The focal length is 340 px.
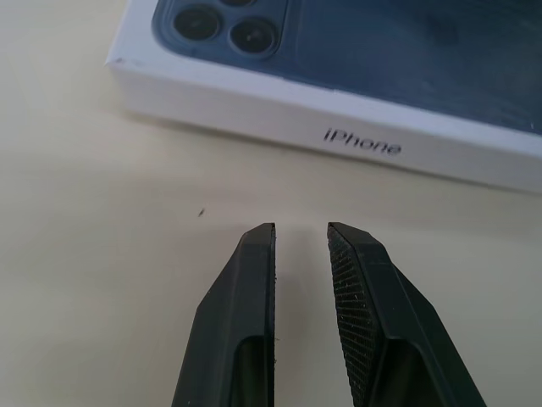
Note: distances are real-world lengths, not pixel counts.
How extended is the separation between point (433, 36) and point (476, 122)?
0.032 m

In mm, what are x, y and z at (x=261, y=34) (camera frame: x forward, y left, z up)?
(96, 3, 49)

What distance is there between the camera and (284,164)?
11.6 centimetres

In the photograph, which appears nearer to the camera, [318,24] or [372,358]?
[372,358]

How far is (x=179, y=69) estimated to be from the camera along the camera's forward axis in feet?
0.296

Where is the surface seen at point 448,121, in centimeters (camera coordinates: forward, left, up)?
(9.8, -5.3, 2.5)

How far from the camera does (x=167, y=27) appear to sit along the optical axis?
0.096 meters

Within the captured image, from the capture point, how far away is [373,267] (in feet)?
0.231

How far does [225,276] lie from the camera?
0.072 meters

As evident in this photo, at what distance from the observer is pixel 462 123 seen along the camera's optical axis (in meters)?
0.099

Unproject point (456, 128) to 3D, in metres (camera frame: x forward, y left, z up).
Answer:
(0.098, -0.055, 0.023)

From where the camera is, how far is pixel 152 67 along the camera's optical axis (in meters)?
0.090

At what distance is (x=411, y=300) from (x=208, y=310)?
0.129ft

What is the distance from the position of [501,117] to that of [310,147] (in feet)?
0.194

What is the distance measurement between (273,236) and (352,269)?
0.021 metres

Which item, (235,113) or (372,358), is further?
(235,113)

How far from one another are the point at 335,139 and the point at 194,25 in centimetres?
5.3

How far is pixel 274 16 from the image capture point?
0.098m

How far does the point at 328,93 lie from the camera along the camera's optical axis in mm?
93

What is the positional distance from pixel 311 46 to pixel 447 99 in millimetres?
44

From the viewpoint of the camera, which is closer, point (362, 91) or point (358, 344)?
point (358, 344)
